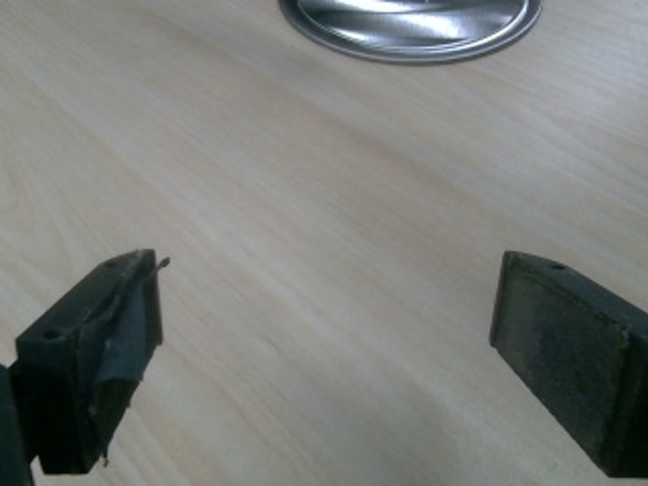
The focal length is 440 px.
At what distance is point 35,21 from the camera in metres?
0.24

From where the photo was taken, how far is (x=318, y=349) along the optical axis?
0.459 ft

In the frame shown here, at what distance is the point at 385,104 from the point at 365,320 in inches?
4.18

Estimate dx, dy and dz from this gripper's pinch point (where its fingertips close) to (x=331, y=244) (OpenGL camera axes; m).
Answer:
(0.004, 0.006, -0.049)

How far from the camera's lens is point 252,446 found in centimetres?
12.4

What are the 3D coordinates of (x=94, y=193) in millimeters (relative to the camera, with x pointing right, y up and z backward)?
(-94, 20, -171)

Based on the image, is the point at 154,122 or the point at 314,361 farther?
the point at 154,122

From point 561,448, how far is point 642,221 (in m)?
0.09

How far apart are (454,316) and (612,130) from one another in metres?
0.12

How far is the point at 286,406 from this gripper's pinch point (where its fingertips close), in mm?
47

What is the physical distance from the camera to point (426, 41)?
8.78 inches

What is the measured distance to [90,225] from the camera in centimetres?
16.3

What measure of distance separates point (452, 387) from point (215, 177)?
0.382 ft

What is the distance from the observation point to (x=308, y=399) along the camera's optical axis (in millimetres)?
132

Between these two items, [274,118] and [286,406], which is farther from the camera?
[274,118]

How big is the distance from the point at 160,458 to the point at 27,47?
0.746ft

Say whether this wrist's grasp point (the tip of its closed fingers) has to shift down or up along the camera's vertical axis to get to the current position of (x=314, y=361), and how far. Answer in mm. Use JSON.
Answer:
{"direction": "down", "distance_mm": 31}

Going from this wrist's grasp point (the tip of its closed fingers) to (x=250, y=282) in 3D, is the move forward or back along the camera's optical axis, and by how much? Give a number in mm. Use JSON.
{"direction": "forward", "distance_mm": 39}

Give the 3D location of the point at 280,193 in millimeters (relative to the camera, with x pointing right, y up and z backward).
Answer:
(-18, 20, -173)

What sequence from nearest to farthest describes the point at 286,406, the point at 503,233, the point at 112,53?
the point at 286,406, the point at 503,233, the point at 112,53

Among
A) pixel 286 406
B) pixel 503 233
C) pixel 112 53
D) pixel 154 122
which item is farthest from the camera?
pixel 112 53

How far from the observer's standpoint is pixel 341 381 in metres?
0.14

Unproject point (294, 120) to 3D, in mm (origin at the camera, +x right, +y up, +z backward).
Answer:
(-13, 55, -196)

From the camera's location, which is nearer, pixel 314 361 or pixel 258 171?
pixel 314 361

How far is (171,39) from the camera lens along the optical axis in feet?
0.75

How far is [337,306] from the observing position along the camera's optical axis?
0.15 meters

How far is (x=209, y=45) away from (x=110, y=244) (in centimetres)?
12.5
